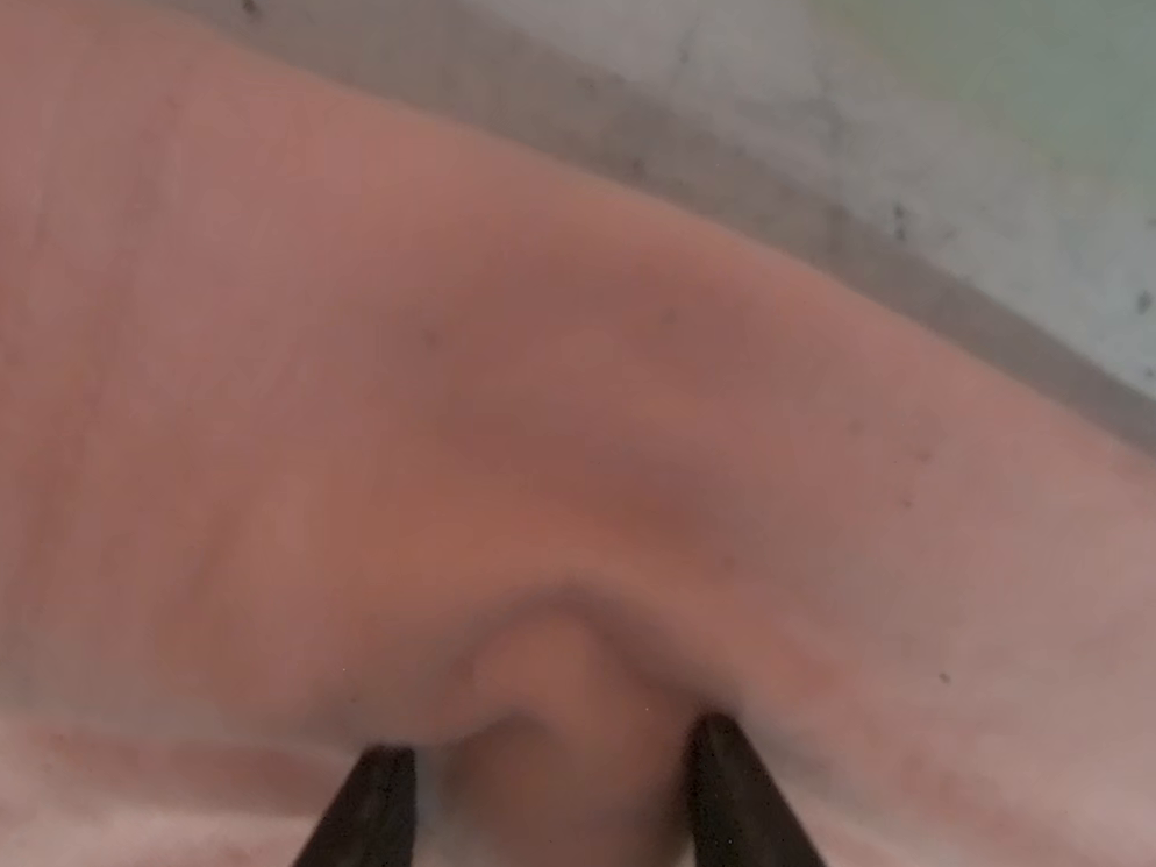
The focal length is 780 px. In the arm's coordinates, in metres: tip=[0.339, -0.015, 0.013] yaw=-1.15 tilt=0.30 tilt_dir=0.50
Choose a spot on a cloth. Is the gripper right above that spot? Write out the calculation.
Cloth: pixel (301, 432)
Spot straight below the gripper: (551, 781)
Error right in the picture ≈ -0.028 m
Error up in the picture ≈ 0.041 m
Picture right, in the arm's axes = (cos(yaw), sin(yaw)) = (cos(-1.15), sin(-1.15)) = (0.408, -0.913)
Picture up, in the arm's axes = (-sin(yaw), cos(yaw)) = (0.913, 0.408)
Move = error right * picture right + error up * picture up = -0.028 * (0.408, -0.913) + 0.041 * (0.913, 0.408) = (0.026, 0.042) m
Goal = tip + move = (0.339, -0.015) + (0.026, 0.042) = (0.365, 0.027) m
Length of the move = sqrt(0.026^2 + 0.042^2) = 0.049 m
Lined up (within 0.02 m)? 0.049 >= 0.02, so no
